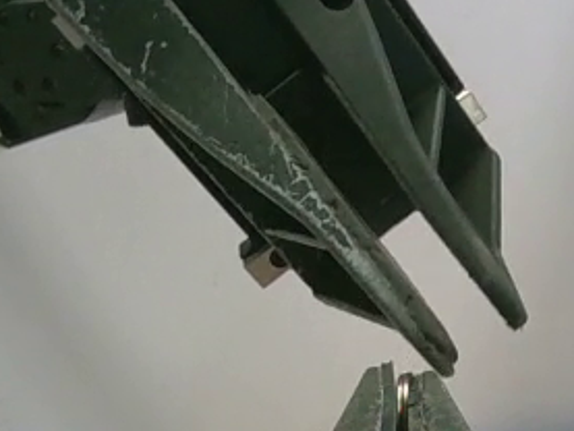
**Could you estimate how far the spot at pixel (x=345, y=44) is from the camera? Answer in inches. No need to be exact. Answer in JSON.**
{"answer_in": 7}

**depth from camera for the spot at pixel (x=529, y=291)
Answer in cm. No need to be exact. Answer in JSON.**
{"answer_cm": 81}

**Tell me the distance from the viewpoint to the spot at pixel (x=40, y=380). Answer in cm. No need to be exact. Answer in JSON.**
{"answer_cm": 76}

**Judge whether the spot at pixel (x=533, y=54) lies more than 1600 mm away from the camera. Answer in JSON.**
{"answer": false}

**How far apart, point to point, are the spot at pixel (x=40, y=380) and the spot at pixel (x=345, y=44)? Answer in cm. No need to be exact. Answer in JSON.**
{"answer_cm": 66}

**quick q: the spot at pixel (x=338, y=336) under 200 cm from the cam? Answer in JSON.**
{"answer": true}

